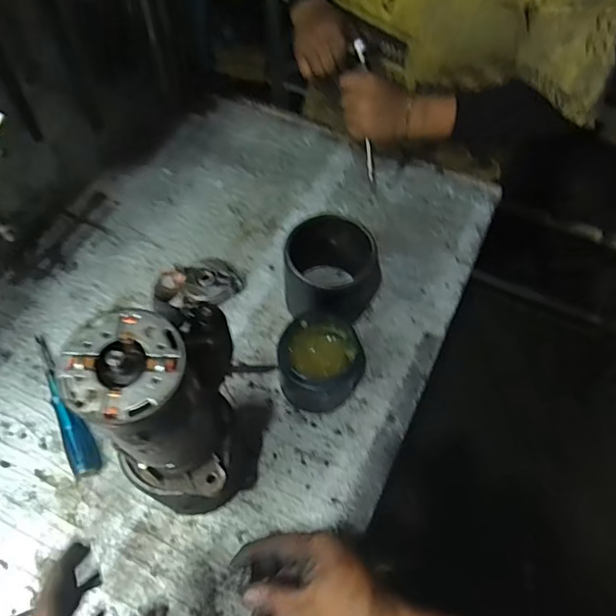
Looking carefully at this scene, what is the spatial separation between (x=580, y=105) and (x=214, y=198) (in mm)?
509

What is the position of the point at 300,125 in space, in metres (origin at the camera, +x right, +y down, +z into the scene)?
(-0.012, -0.307, 0.840)

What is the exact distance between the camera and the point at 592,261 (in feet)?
4.623

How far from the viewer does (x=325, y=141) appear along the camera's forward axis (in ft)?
2.703

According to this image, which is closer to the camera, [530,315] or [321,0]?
[321,0]

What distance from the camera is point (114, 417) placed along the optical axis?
29.2 centimetres

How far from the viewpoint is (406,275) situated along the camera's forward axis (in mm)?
699

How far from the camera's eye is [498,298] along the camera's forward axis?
1.756 m

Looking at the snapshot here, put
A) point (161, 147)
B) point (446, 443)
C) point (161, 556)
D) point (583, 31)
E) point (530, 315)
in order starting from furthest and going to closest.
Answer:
point (446, 443) > point (530, 315) > point (161, 147) > point (583, 31) > point (161, 556)

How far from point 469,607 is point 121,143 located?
2.054 meters

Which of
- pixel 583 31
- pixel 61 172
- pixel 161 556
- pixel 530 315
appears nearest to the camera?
pixel 161 556

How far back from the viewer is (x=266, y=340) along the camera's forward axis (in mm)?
648

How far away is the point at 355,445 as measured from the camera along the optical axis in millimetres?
588

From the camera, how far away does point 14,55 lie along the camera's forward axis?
0.561 metres

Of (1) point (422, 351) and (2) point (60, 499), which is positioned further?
(1) point (422, 351)

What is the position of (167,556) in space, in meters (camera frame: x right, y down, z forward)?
(-0.148, 0.262, 0.527)

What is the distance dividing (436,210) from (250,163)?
0.986ft

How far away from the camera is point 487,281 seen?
175.0 centimetres

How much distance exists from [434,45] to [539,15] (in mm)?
123

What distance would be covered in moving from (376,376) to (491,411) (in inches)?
54.14

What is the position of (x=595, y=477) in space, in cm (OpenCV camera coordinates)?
(95.2, 56.2, 165.5)

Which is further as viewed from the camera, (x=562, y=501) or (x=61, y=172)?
(x=562, y=501)

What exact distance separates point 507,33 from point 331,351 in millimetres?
442
